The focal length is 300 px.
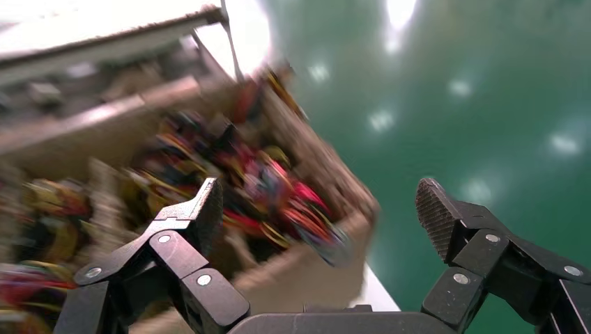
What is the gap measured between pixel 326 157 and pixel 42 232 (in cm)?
24.8

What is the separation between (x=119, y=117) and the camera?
0.310 meters

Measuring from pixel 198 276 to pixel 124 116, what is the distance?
11.26 inches

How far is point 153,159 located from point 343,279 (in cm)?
21.2

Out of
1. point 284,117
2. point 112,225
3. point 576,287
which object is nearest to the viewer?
point 576,287

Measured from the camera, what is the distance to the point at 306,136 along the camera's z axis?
0.970ft

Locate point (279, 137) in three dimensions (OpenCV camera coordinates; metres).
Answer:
(-0.021, -0.036, 0.335)

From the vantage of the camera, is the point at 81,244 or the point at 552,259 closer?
the point at 552,259

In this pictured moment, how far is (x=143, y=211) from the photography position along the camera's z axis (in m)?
0.280

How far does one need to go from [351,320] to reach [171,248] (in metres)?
0.059

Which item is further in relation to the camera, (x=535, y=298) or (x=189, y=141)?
(x=189, y=141)

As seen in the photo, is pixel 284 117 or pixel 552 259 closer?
pixel 552 259

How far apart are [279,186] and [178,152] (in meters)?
0.121

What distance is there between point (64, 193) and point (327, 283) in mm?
240

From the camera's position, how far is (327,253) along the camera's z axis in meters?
0.212

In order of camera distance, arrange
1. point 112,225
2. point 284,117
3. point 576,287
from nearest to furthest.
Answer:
1. point 576,287
2. point 112,225
3. point 284,117

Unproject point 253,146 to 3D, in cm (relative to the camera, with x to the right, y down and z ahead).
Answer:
(-4.8, -2.6, 32.9)

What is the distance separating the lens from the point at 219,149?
0.310 metres

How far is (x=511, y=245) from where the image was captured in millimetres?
98

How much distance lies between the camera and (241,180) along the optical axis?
28.9cm

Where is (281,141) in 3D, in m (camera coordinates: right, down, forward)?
(-0.018, -0.031, 0.332)

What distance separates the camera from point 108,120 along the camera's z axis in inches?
12.12

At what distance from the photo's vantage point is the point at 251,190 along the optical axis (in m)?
0.264
